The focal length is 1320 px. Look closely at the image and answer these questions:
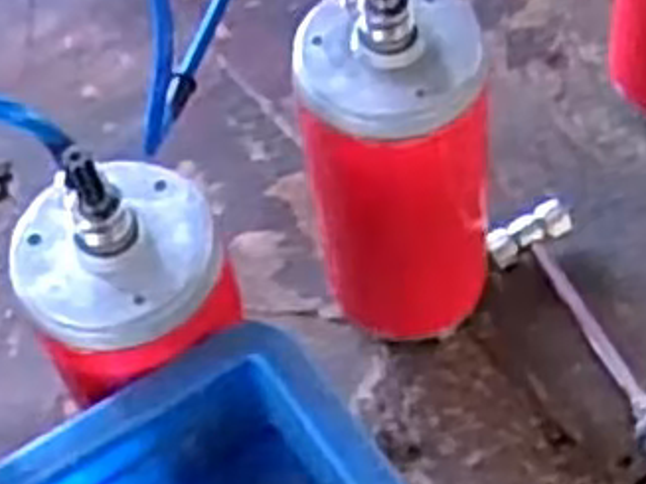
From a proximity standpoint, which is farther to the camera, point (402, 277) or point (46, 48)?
point (46, 48)

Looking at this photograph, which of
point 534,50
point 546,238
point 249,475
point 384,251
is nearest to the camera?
point 249,475

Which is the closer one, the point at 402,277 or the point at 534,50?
the point at 402,277

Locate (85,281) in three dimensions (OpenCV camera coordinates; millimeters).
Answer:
(-81, 14, 455)

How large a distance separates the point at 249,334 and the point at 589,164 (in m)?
0.272

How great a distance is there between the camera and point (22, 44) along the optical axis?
748 mm

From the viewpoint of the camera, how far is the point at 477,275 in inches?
23.95

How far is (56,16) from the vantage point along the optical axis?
2.488 feet

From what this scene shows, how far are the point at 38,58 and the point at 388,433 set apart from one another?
0.303m

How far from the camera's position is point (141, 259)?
1.504ft

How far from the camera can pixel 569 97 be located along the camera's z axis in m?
0.695

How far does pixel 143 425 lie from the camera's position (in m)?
0.463

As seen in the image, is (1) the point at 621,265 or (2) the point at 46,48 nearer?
(1) the point at 621,265

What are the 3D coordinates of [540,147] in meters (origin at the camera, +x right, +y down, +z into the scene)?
(0.112, -0.049, 0.678)

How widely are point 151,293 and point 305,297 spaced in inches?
7.77

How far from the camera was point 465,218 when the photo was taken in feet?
1.865

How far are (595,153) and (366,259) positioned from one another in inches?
6.50

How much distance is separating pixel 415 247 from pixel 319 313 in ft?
0.295

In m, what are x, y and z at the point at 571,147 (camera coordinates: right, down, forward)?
(0.129, -0.049, 0.676)

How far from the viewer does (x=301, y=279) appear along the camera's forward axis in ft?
2.120

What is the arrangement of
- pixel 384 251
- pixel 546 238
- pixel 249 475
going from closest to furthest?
pixel 249 475 → pixel 384 251 → pixel 546 238

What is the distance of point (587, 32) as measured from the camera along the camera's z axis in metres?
0.717

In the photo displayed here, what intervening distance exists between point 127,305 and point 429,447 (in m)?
0.196
